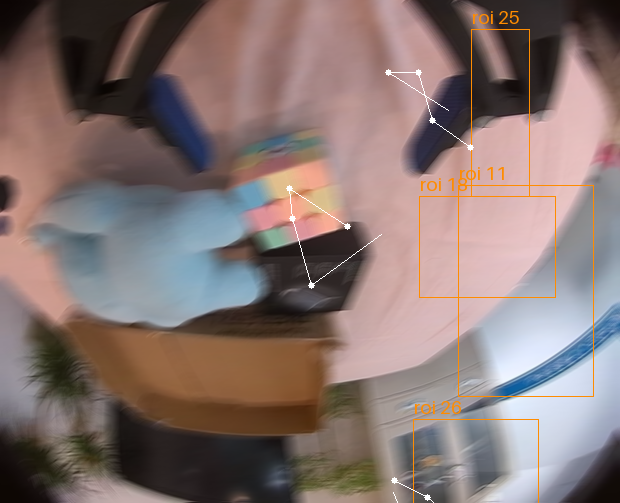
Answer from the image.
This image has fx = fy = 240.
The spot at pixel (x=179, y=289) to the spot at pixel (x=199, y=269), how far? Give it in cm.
Approximately 1.6 cm
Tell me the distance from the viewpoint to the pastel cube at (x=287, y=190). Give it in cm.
Approximately 12.0 cm
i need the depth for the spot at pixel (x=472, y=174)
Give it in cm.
Approximately 19.6 cm
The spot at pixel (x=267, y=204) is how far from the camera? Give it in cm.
Approximately 12.4 cm
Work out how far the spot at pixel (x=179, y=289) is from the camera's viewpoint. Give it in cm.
Approximately 11.1 cm
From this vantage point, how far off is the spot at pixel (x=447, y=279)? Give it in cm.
Approximately 34.1 cm
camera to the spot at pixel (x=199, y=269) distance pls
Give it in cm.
Approximately 12.1 cm
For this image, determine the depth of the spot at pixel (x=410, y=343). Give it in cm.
Approximately 57.1 cm
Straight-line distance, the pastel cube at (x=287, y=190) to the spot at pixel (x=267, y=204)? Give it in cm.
Approximately 1.3 cm
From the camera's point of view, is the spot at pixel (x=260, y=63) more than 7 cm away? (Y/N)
Y
